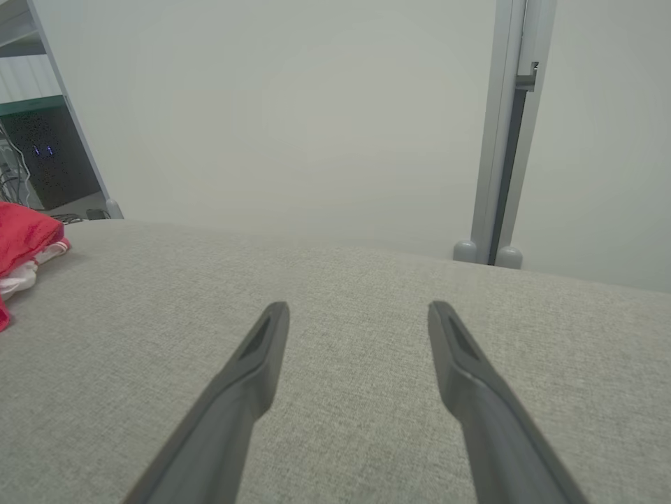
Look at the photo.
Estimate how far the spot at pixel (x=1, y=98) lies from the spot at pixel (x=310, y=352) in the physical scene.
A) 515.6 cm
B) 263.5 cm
B) 263.5 cm
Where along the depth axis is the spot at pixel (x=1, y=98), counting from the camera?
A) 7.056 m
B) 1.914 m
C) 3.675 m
B) 1.914 m
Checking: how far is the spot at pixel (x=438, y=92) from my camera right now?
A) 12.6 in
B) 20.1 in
B) 20.1 in
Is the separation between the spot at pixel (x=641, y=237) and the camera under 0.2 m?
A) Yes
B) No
B) No
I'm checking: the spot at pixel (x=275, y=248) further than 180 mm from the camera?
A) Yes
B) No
A) Yes
